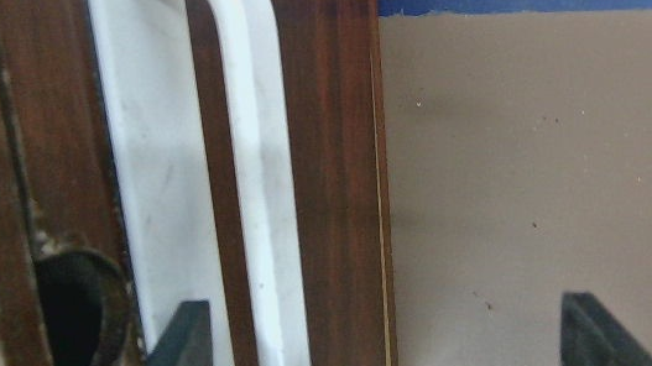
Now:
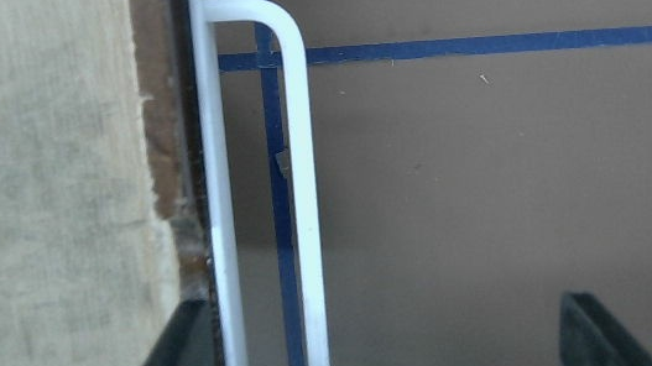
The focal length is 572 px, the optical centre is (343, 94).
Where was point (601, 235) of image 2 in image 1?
out of view
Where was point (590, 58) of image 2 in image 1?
out of view
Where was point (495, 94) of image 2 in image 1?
out of view
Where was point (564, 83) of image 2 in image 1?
out of view
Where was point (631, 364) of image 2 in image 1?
on the gripper
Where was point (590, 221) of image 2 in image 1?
out of view
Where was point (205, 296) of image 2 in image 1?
on the gripper
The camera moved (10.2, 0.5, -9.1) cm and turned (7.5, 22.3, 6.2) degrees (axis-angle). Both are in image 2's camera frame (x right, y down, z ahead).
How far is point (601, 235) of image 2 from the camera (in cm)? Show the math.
In image 1: out of view, so can't triangulate
Depth ≈ 35.5 cm
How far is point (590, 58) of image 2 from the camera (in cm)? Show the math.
In image 1: out of view, so can't triangulate
Depth ≈ 34.3 cm
